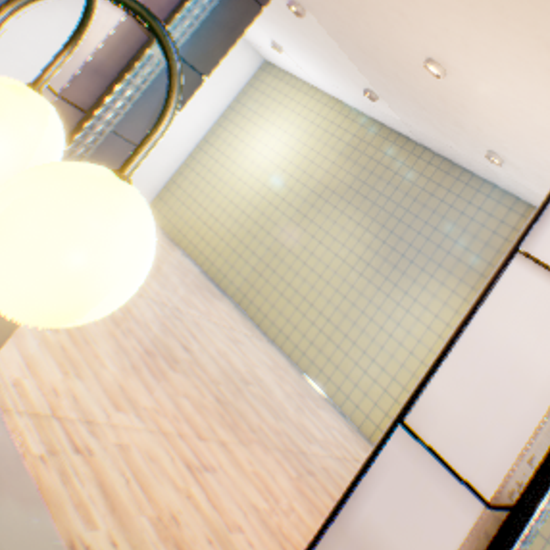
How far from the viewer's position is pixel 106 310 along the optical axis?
1.13 metres

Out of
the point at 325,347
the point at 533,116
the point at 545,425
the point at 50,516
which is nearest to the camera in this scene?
the point at 545,425

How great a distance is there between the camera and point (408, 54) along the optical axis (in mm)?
6801

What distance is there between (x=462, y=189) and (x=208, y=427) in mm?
5850

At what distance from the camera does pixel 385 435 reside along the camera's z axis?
6.39ft

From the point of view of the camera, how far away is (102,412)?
5.64 m

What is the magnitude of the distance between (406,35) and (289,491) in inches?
187

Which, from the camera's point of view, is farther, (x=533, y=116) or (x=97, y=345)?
(x=97, y=345)

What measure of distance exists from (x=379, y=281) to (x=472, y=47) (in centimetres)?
569

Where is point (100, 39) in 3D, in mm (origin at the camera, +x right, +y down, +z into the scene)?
(-914, -1274, 3361)

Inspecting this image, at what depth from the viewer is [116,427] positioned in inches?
219

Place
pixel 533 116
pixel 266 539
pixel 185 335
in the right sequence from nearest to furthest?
pixel 266 539
pixel 533 116
pixel 185 335

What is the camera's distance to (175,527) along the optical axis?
4.88 metres

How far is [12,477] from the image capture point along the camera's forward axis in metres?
4.31

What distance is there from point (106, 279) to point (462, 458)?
1.02 m

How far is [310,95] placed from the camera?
12.9 m

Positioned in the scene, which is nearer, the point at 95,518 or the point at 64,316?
the point at 64,316

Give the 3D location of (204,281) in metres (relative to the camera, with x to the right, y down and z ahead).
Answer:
(-1.19, 0.02, 12.12)

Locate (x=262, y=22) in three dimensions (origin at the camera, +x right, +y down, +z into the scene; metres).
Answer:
(-0.24, -4.58, 10.76)

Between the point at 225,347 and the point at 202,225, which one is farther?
the point at 202,225

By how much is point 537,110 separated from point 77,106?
4277 millimetres

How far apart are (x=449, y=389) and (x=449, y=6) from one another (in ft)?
13.9

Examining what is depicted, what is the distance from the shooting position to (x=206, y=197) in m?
13.7
